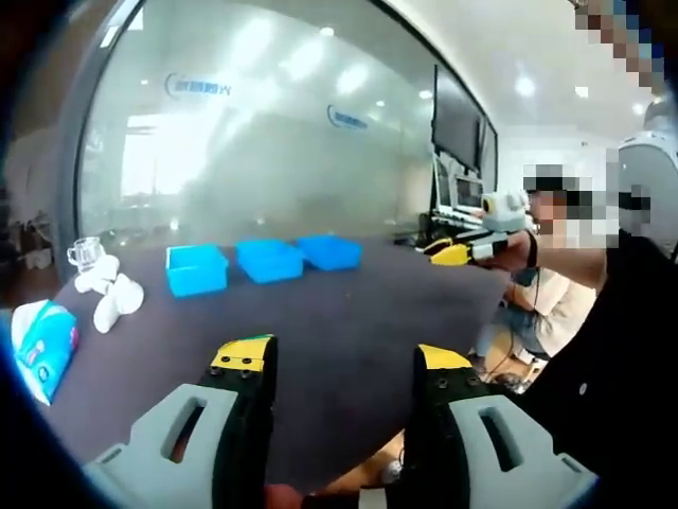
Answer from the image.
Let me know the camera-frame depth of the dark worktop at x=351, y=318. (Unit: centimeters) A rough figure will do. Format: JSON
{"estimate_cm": 33}
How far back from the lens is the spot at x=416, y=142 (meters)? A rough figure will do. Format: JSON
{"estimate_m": 1.27}
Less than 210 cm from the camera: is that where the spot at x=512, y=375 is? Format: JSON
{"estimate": true}
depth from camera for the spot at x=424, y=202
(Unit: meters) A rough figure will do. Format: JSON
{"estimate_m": 1.48}
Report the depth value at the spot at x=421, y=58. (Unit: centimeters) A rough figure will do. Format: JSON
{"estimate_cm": 115}
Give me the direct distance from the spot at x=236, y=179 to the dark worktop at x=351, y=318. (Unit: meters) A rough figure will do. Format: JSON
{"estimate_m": 0.58}
